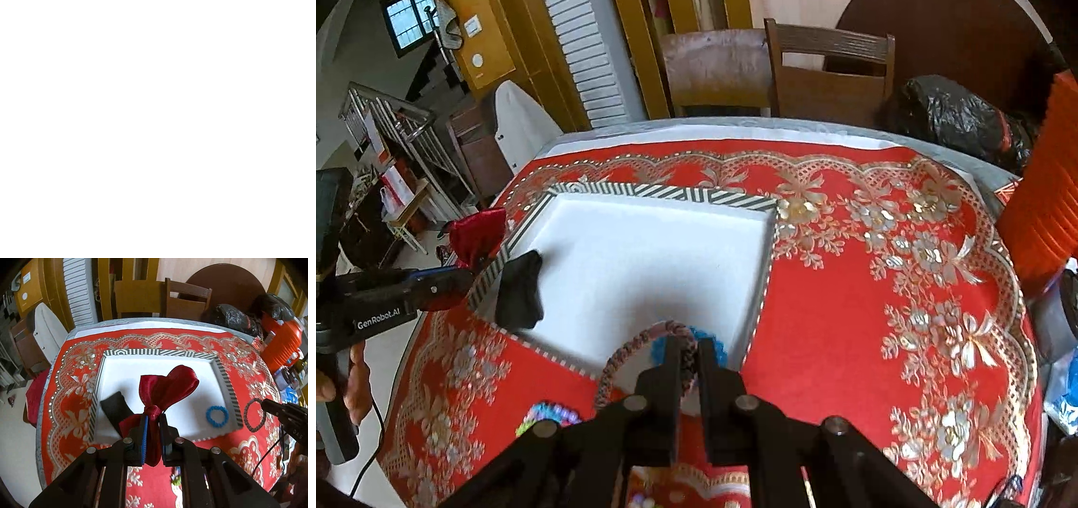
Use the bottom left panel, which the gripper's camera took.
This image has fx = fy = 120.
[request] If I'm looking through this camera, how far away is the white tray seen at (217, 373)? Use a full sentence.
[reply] Relative to the camera, the white tray seen at (217, 373) sits at a depth of 317 mm.
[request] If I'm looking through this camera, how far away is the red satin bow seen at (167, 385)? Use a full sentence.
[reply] Relative to the camera, the red satin bow seen at (167, 385) sits at a depth of 138 mm.
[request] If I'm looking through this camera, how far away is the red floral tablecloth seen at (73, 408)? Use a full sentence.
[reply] Relative to the camera, the red floral tablecloth seen at (73, 408) sits at a depth of 230 mm.
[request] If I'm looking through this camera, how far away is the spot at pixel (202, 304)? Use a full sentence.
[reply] Relative to the camera, the spot at pixel (202, 304) sits at a depth of 715 mm.
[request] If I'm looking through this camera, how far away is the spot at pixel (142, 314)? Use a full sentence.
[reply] Relative to the camera, the spot at pixel (142, 314) sits at a depth of 839 mm.
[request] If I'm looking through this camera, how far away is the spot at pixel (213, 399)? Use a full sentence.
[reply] Relative to the camera, the spot at pixel (213, 399) sits at a depth of 278 mm.
